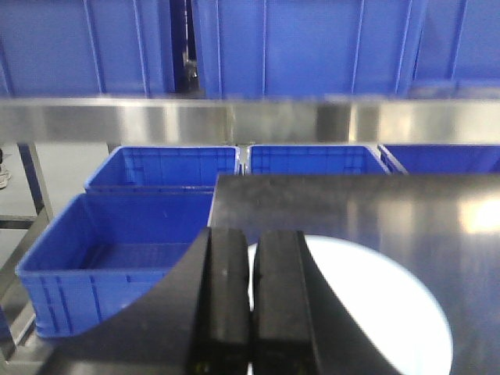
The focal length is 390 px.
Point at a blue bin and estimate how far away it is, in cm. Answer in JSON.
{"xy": [112, 244], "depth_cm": 110.4}
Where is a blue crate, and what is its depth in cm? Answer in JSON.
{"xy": [146, 169], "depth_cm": 134.2}
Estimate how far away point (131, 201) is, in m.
1.053
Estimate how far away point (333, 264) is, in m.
0.372
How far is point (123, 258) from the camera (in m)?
1.049
